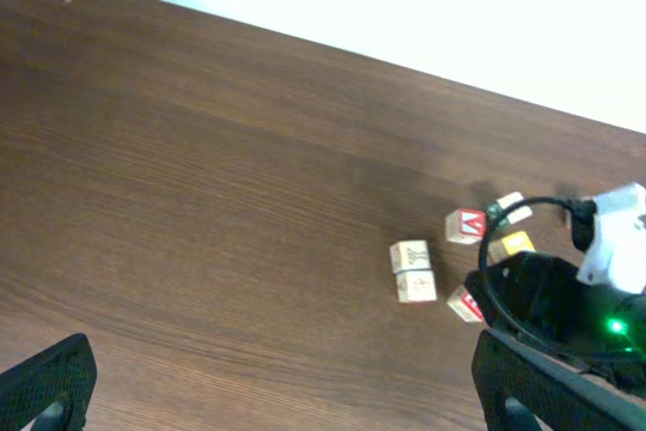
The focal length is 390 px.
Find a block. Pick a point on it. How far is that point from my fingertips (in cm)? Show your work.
Where the fingertips would meet: at (283, 353), depth ~ 9.5 cm
Block: at (465, 220), depth ~ 42.6 cm
Ahead = object depth - fingertip depth = 42.6 - 9.5 = 33.1 cm
Right of the fingertips ~ 19.8 cm
Down from the fingertips ~ -2.8 cm
Distance = sqrt(ahead**2 + right**2 + down**2) = sqrt(33.1**2 + 19.8**2 + (-2.8)**2) = 38.7 cm
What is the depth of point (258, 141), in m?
0.469
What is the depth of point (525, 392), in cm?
7.5
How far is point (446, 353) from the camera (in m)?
0.412
